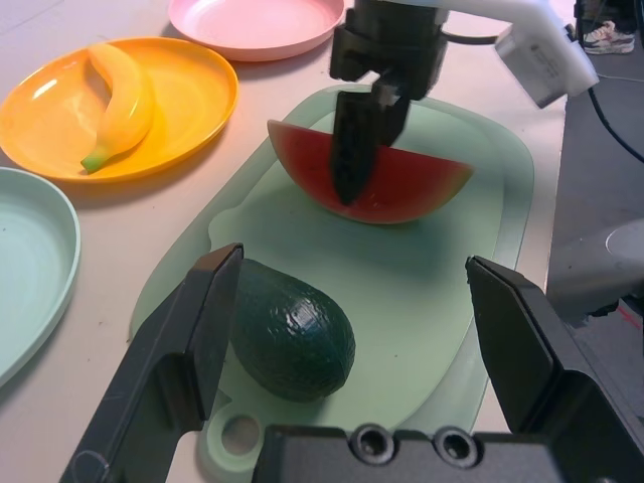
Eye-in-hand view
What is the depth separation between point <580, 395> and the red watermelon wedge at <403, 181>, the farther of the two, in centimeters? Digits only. 17.0
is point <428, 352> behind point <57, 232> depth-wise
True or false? false
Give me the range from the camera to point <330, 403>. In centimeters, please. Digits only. 21.7
